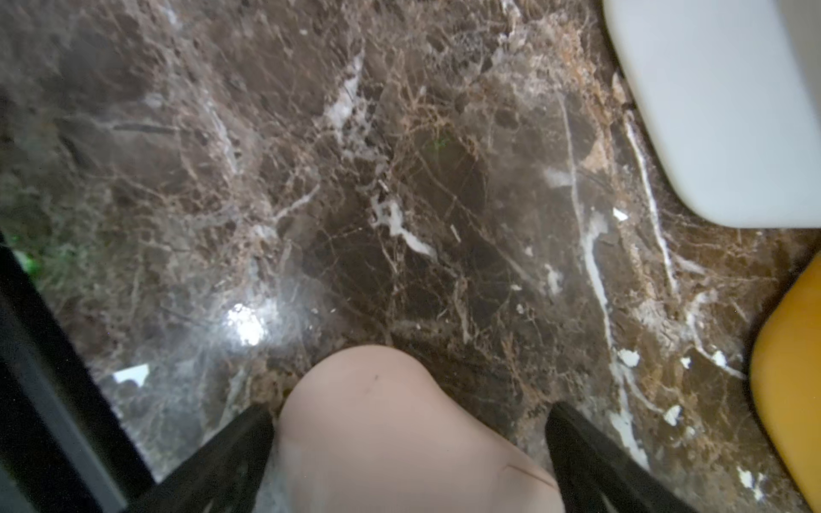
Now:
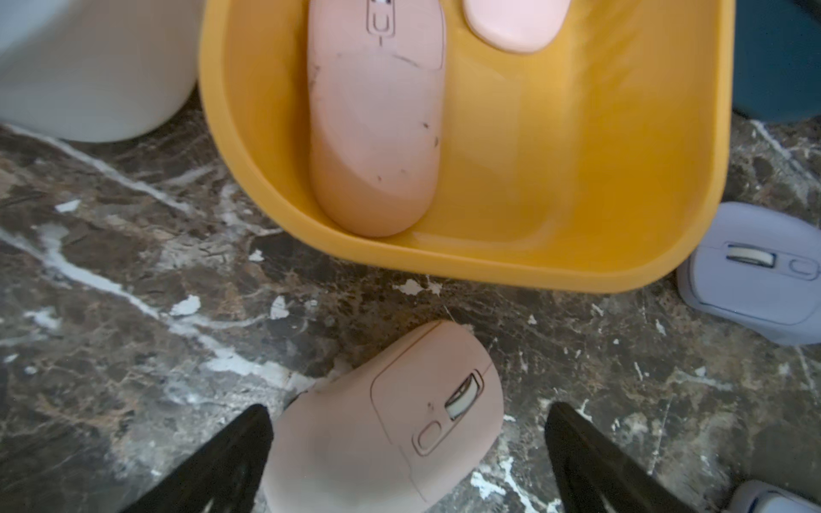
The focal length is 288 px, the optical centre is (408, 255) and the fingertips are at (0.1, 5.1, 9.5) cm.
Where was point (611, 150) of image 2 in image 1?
out of view
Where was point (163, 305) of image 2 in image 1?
[618, 342]
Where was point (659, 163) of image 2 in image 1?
out of view
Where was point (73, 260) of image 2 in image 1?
[594, 255]
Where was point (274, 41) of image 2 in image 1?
out of view
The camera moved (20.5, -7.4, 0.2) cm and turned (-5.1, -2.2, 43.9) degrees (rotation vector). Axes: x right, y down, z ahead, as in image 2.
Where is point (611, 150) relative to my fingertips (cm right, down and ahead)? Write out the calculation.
Same point in image 1: out of view, so can't triangulate
Depth by eye ≈ 14.5 cm
Right of the camera ≈ 10.2 cm
Down from the camera ≈ -4.9 cm
From the fingertips = (right, down, depth) - fingertips = (10.2, -4.9, 14.5) - (0.1, 5.1, 9.5) = (10.1, -10.0, 5.0) cm
Is that point where the fingertips would close? no
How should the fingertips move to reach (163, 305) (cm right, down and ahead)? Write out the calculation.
Same point in image 1: (618, 342)
Lens distortion: small
With the camera's turn undone = (618, 342) rotated by (5.1, 2.2, -43.9) degrees = (628, 141)
Shift in x = 628 - 163 = 465 px
Pixels from centre = 628 - 408 = 220 px
Depth = (focal length * move right - pixels from centre * move ahead) / shift = (288 * 20.5 - 220 * 0.2) / 465 = (5904 - 44) / 465 = 5860 / 465 = 12.6 cm
Right of the camera = (x - centre x) * depth / focal length = (163 - 408) * 12.6 / 288 = -10.7 cm
Down from the camera = (y - centre y) * depth / focal length = (305 - 255) * 12.6 / 288 = 2.2 cm
From the fingertips = (right, down, depth) - fingertips = (-10.7, 2.2, 12.6) - (0.1, 5.1, 9.5) = (-10.8, -2.9, 3.1) cm
Is that point where the fingertips would close? no
